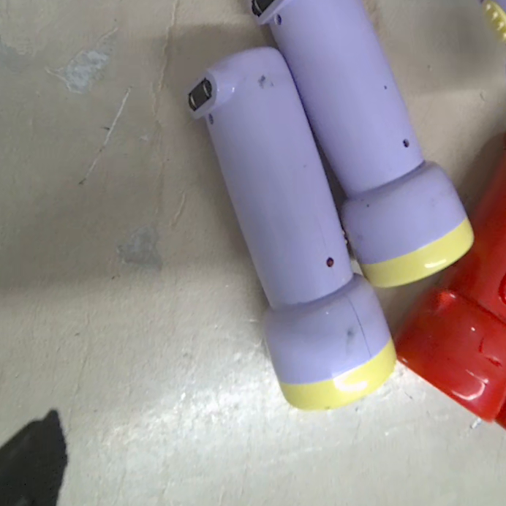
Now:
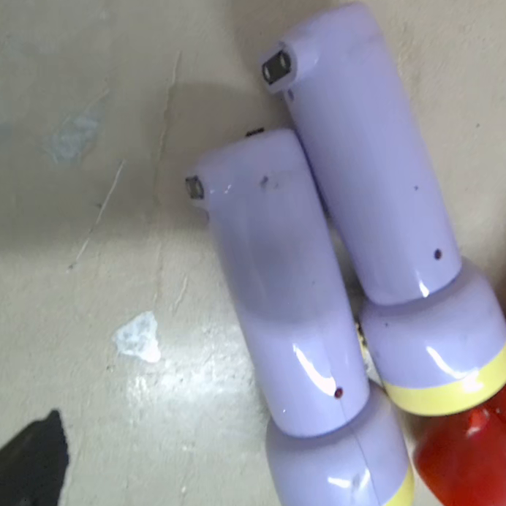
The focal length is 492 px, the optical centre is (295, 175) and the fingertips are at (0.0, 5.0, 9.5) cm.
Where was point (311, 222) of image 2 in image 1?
[298, 120]
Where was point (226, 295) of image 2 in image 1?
[221, 202]
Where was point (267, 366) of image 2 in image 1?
[263, 243]
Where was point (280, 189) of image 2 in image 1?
[274, 87]
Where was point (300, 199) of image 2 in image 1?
[288, 101]
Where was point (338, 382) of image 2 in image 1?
[328, 252]
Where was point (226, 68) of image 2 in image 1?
[217, 12]
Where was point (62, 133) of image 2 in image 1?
[76, 64]
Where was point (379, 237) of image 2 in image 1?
[356, 128]
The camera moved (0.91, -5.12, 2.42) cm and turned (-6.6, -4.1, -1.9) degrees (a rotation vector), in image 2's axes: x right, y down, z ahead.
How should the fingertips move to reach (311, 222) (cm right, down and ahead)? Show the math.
Match in image 1: (298, 120)
Lens distortion: small
Without the rotation = (298, 120) rotated by (6.6, 4.1, 1.9) degrees = (337, 62)
Shift in y = 62 - 222 = -160 px
Pixels from centre = 62 - 175 = -113 px
Depth = (focal length * move down - pixels from centre * move ahead) / shift = (492 * (-5.12) - (-113) * 2.42) / (-160) = (-2519.04 - (-273.46)) / (-160) = -2245.58 / (-160) = 14.0 cm
Right of the camera = (x - centre x) * depth / focal length = (311 - 295) * 14.0 / 492 = 0.5 cm
Down from the camera = (y - centre y) * depth / focal length = (222 - 175) * 14.0 / 492 = 1.3 cm
From the fingertips = (right, down, depth) - fingertips = (0.5, 1.3, 14.0) - (0.0, 5.0, 9.5) = (0.5, -3.7, 4.5) cm
Between the fingers? no
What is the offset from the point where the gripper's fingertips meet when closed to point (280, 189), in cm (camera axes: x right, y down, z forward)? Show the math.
Match in image 1: (274, 87)
Lens distortion: small
Without the rotation = (274, 87) rotated by (6.6, 4.1, 1.9) degrees = (313, 27)
Shift in y = 27 - 189 = -162 px
Pixels from centre = 27 - 175 = -148 px
Depth = (focal length * move down - pixels from centre * move ahead) / shift = (492 * (-5.12) - (-148) * 2.42) / (-162) = (-2519.04 - (-358.16)) / (-162) = -2160.88 / (-162) = 13.3 cm
Right of the camera = (x - centre x) * depth / focal length = (280 - 295) * 13.3 / 492 = -0.4 cm
Down from the camera = (y - centre y) * depth / focal length = (189 - 175) * 13.3 / 492 = 0.4 cm
From the fingertips = (right, down, depth) - fingertips = (-0.4, 0.4, 13.3) - (0.0, 5.0, 9.5) = (-0.4, -4.6, 3.8) cm
Between the fingers? no
